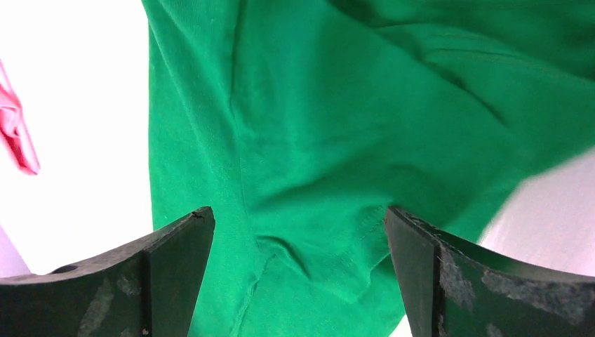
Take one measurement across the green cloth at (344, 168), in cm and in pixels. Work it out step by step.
True size ~ 26.5 cm
Endpoints: (150, 168), (547, 168)
Size in pixels = 547 - 150 = 397 px
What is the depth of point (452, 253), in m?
0.081
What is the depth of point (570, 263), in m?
0.148
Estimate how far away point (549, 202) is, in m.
0.139
